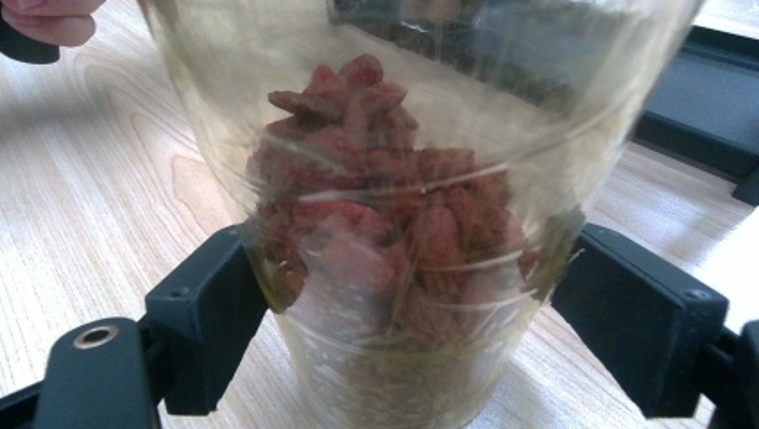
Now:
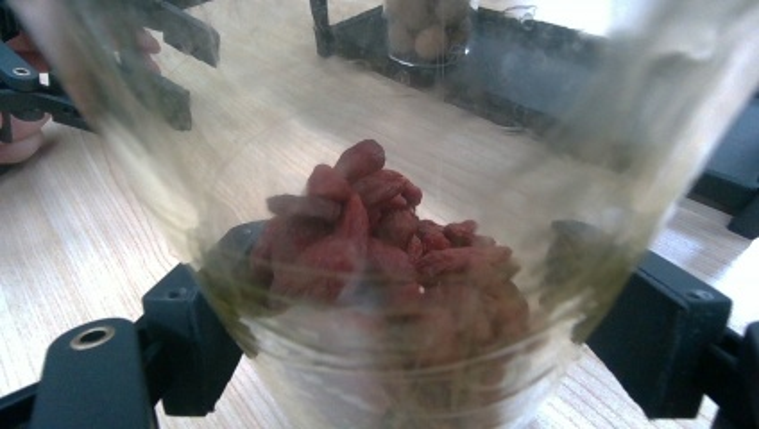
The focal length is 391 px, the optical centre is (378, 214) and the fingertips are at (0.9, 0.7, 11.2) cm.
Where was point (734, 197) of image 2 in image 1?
[739, 165]
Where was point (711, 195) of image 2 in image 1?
[717, 163]
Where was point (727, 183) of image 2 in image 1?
[733, 150]
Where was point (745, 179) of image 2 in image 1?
[752, 146]
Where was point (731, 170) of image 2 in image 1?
[736, 137]
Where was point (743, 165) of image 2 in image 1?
[749, 132]
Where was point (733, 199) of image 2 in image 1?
[737, 166]
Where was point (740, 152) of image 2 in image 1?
[747, 122]
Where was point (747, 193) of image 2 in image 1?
[753, 161]
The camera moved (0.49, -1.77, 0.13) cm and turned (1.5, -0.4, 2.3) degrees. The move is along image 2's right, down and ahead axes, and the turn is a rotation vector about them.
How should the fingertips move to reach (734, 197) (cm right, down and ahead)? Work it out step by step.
Same point in image 1: (739, 165)
Lens distortion: small
Without the rotation = (739, 165) rotated by (-1.5, 0.4, -2.3) degrees = (741, 161)
Disparity in y = 161 - 197 = -36 px
Pixels from centre = 161 - 214 = -53 px
Depth = (focal length * move down - pixels from centre * move ahead) / disparity = (391 * (-1.77) - (-53) * 0.13) / (-36) = (-692.07 - (-6.89)) / (-36) = -685.18 / (-36) = 19.0 cm
Right of the camera: about 17.5 cm
Down from the camera: about -0.8 cm
Offset = (right, down, depth) - fingertips = (17.5, -0.8, 19.0) - (0.9, 0.7, 11.2) = (16.6, -1.5, 7.8) cm
Between the fingers? no
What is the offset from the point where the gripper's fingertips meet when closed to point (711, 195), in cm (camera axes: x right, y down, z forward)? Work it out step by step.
Same point in image 1: (717, 163)
Lens distortion: small
Without the rotation = (717, 163) rotated by (-1.5, 0.4, -2.3) degrees = (718, 159)
Disparity in y = 159 - 195 = -36 px
Pixels from centre = 159 - 214 = -55 px
Depth = (focal length * move down - pixels from centre * move ahead) / disparity = (391 * (-1.77) - (-55) * 0.13) / (-36) = (-692.07 - (-7.15)) / (-36) = -684.92 / (-36) = 19.0 cm
Right of the camera: about 16.4 cm
Down from the camera: about -0.9 cm
Offset = (right, down, depth) - fingertips = (16.4, -0.9, 19.0) - (0.9, 0.7, 11.2) = (15.5, -1.6, 7.8) cm
Between the fingers? no
